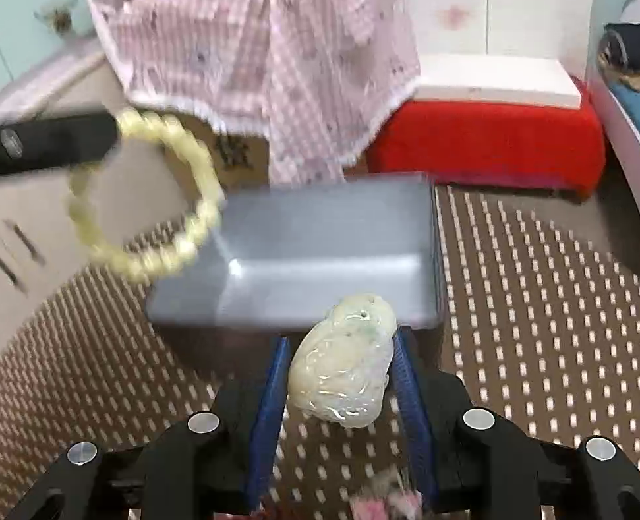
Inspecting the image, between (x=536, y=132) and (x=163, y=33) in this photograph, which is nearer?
(x=163, y=33)

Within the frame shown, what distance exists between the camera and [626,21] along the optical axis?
0.907 m

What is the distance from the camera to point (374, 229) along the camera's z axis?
0.251 m

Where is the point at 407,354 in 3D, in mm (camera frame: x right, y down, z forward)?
(23, 25, 105)

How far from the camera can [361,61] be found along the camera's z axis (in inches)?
37.14

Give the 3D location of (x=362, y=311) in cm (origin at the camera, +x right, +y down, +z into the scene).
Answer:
(1.4, 1.7, 13.4)

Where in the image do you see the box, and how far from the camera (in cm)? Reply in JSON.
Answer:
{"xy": [298, 248], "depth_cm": 27.5}

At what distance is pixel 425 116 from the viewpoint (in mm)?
1123

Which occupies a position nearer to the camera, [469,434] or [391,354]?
[469,434]

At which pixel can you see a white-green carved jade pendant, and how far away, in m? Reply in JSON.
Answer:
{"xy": [341, 364], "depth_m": 0.121}

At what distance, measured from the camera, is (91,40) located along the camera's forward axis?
0.811 m

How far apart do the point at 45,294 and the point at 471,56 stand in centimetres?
145.0

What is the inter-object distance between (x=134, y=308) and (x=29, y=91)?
0.776 m

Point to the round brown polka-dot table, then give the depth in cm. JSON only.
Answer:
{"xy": [542, 337], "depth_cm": 20.9}

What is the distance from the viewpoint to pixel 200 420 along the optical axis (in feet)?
0.262

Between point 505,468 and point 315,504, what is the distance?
14.6 cm

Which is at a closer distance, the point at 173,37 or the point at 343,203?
the point at 343,203

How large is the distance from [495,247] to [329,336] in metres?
0.180

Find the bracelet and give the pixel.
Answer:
[186, 242]

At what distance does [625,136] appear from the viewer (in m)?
0.864

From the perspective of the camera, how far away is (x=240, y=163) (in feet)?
3.184
